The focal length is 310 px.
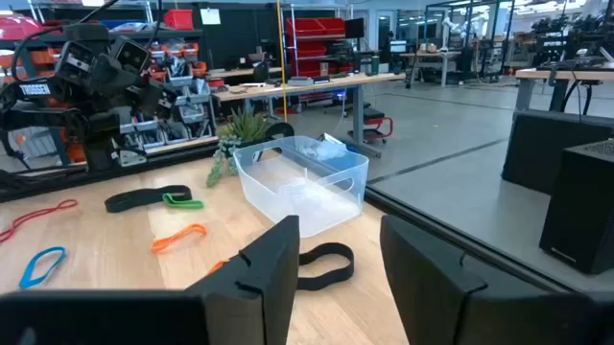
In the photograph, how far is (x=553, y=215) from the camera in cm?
148.3

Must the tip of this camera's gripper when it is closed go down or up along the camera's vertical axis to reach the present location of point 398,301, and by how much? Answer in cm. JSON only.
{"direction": "down", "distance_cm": 1.9}

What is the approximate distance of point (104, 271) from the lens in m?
0.364

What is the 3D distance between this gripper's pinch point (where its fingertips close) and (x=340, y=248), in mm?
265

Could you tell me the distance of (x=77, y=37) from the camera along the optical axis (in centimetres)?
51.9

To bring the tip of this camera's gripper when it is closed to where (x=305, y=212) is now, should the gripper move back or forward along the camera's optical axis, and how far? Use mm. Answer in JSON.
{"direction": "forward", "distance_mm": 276}

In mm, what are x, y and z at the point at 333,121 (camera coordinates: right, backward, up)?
(307, -3916, 667)

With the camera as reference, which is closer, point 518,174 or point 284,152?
point 284,152

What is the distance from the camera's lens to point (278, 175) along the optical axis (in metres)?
0.573

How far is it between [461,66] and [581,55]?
3062mm

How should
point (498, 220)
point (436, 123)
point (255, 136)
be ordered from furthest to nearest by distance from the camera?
1. point (436, 123)
2. point (498, 220)
3. point (255, 136)

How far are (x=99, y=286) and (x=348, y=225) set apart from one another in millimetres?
301

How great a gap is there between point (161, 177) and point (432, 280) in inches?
25.77

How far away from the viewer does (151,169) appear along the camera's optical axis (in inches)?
26.96

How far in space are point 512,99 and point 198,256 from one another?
5645 mm

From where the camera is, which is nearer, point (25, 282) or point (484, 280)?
point (484, 280)

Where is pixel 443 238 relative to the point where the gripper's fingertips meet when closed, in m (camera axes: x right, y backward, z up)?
(0.152, -0.265, -0.059)

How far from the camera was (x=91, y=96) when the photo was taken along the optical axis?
586 mm

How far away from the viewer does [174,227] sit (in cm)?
45.0

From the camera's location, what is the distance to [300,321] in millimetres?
278

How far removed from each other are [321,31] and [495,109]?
8.688 feet

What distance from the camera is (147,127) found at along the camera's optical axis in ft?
6.991

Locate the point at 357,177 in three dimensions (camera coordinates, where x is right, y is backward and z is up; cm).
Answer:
(6.4, -41.1, -0.5)

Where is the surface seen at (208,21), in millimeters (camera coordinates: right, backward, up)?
(-1268, -3906, 1933)

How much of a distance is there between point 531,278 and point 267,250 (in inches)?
12.51

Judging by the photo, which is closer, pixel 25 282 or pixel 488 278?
pixel 488 278

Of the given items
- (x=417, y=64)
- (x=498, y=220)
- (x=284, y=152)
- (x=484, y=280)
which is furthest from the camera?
(x=417, y=64)
